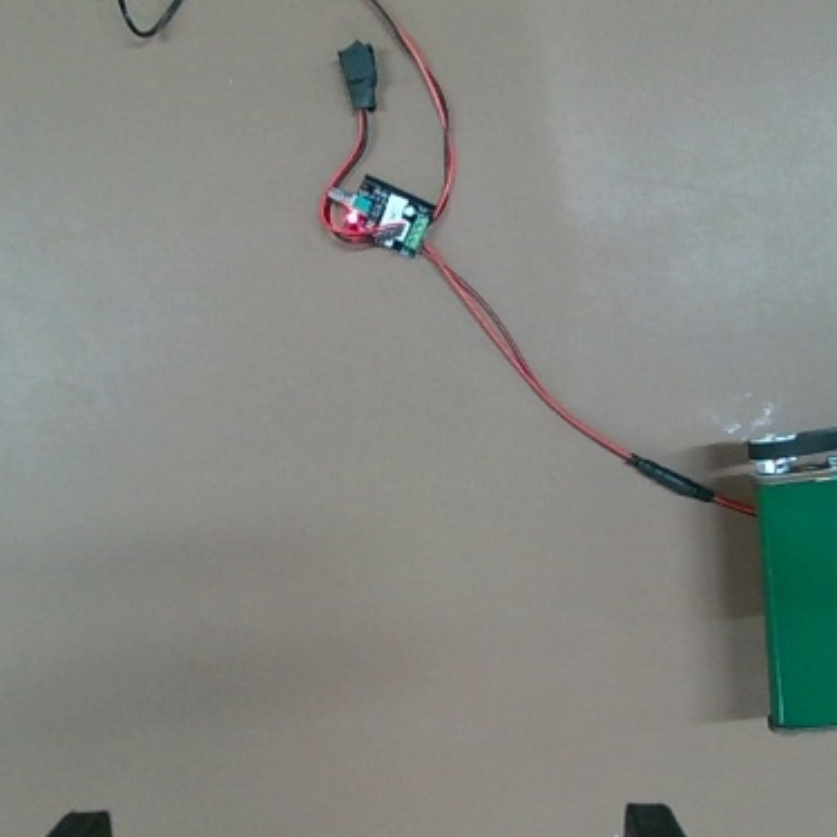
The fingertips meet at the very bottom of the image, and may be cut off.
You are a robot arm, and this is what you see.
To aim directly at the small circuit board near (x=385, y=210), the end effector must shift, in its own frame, up.
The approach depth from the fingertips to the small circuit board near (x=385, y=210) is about 0.392 meters.
